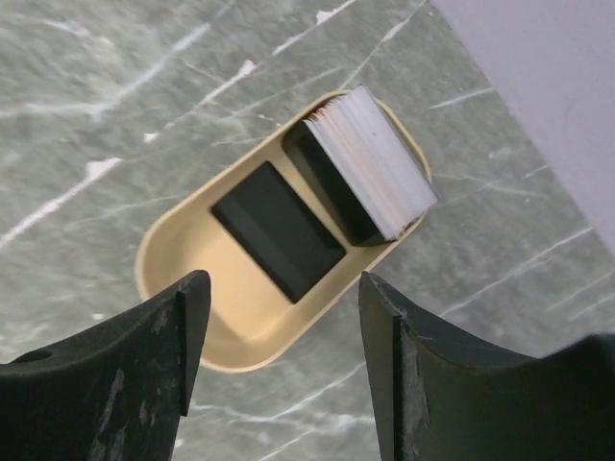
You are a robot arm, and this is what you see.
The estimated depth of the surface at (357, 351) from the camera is 30 cm.
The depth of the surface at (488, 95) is 35 cm.
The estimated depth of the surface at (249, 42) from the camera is 29 cm.
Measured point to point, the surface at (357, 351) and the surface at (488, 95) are 24 cm apart.
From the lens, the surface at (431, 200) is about 26 cm away.
